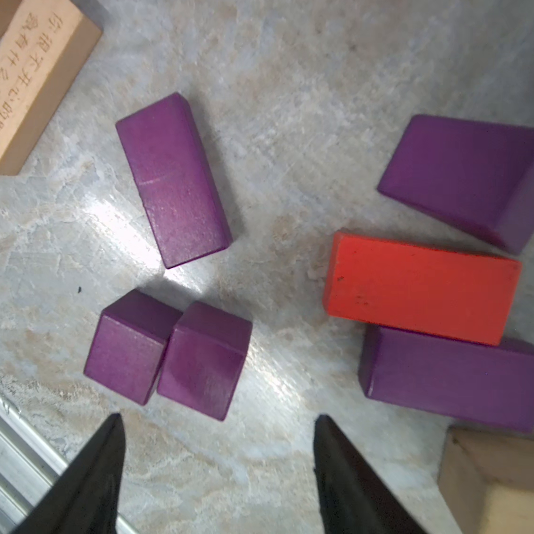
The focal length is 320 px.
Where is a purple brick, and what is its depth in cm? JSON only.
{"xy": [480, 174], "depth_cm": 9.9}
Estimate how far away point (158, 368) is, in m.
0.12
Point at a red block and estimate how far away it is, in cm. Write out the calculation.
Location: (395, 284)
Edges: (414, 331), (428, 248)
Span in pixels = sqrt((428 - 414)^2 + (331 - 248)^2) = 84 px
Physical span: about 2.9 cm
Distance from the camera = focal length * physical span / span in pixels = 320 * 2.9 / 84 = 11.0 cm
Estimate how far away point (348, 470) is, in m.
0.07
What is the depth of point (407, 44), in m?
0.11
